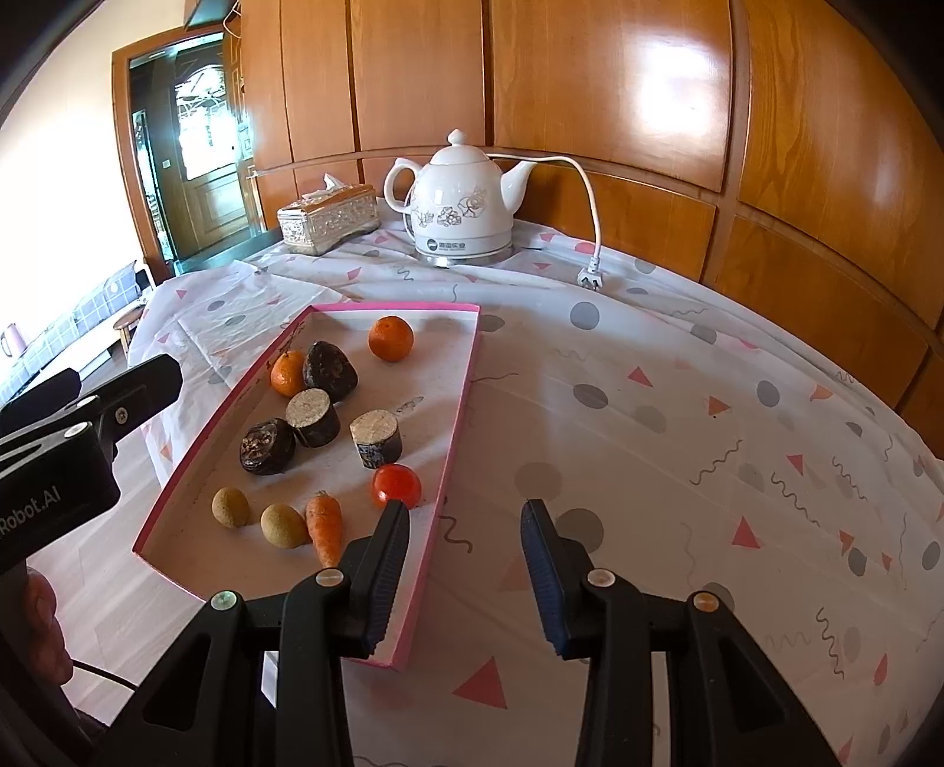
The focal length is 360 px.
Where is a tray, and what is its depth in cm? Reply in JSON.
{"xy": [182, 541], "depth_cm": 18.6}
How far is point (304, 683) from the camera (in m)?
0.045
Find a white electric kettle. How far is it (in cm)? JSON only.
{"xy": [460, 206], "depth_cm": 42.4}
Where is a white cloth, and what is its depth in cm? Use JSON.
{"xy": [683, 438], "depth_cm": 25.4}
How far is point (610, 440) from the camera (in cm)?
25.2
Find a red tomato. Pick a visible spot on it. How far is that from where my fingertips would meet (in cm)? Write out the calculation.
Where the fingertips would meet: pixel (466, 511), depth ≈ 12.9 cm
Red tomato: pixel (395, 483), depth ≈ 19.9 cm
Forward = object depth - fingertip depth = 19.9 - 12.9 = 7.0 cm
Right of the fingertips ≈ -3.9 cm
Down from the fingertips ≈ 0.4 cm
Distance = sqrt(forward^2 + right^2 + down^2) = sqrt(7.0^2 + (-3.9)^2 + 0.4^2) = 8.0 cm
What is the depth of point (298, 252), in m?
0.602
